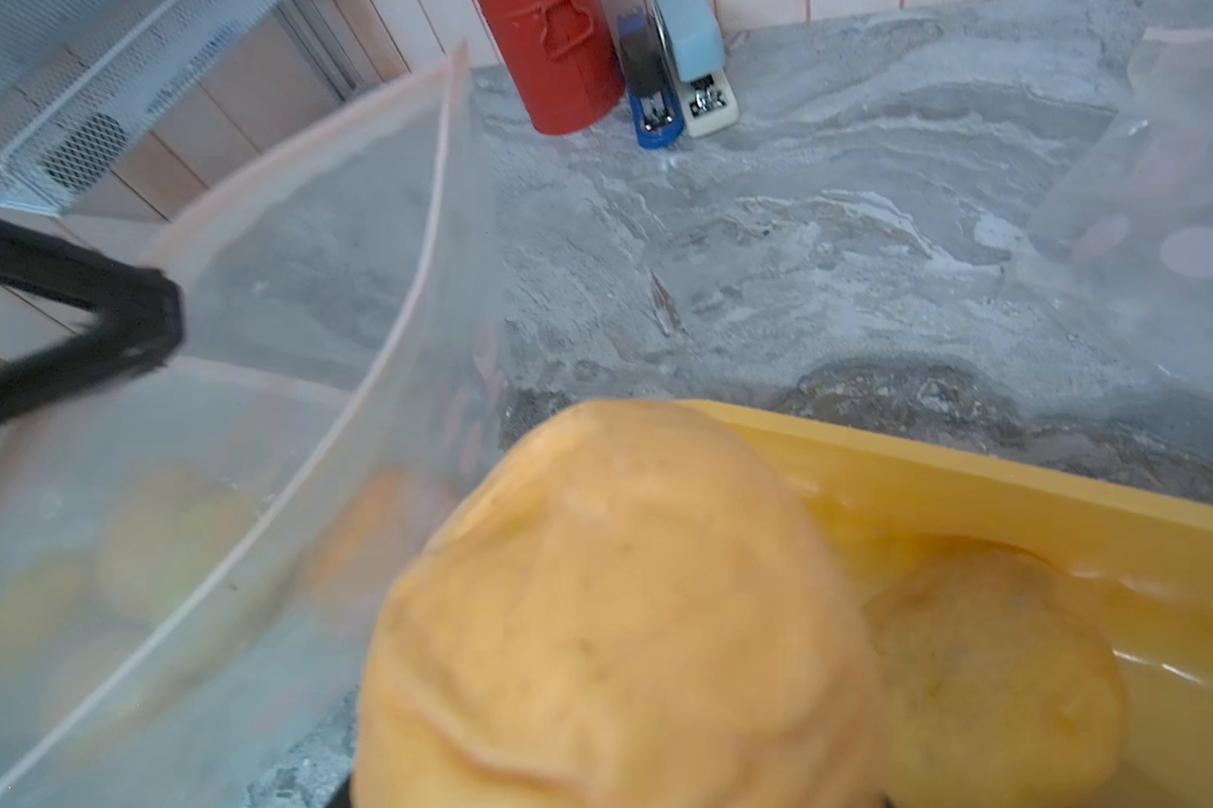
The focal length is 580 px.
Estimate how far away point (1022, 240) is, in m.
0.308
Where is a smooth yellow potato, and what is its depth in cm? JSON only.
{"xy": [997, 669], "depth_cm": 16.9}
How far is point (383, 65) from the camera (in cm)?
71.2
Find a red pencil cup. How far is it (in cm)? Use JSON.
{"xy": [546, 15], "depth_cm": 43.2}
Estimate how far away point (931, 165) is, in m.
0.356
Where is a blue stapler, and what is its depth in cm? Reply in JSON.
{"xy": [688, 29], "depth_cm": 41.1}
